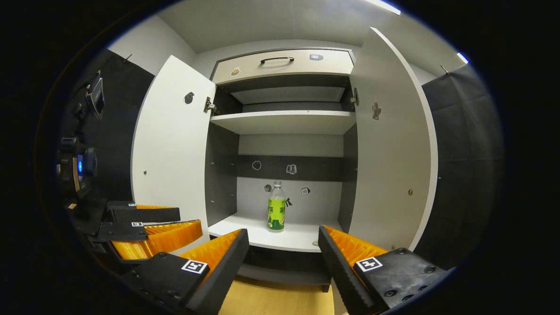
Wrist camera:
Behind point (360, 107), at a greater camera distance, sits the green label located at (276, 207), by 16.4 centimeters.
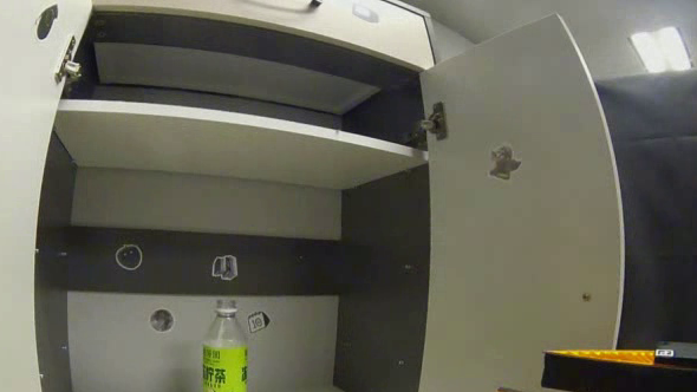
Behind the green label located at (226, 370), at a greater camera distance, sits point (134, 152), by 6.6 centimeters.
